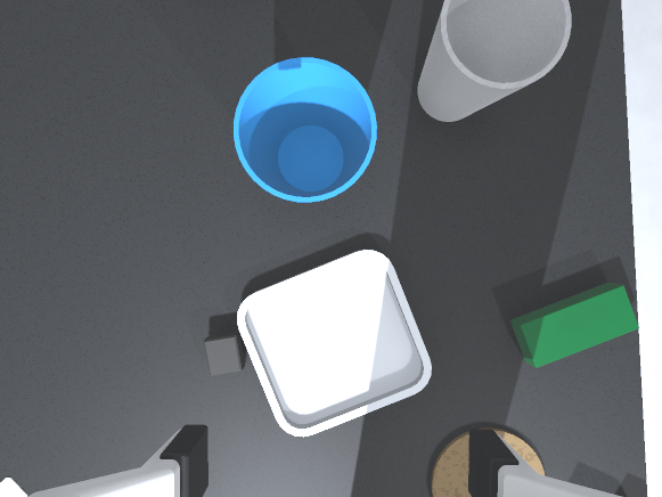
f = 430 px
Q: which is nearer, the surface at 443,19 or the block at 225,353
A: The surface at 443,19.
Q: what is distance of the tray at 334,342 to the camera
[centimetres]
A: 34.0 cm.
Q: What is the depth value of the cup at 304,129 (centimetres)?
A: 33.4 cm.
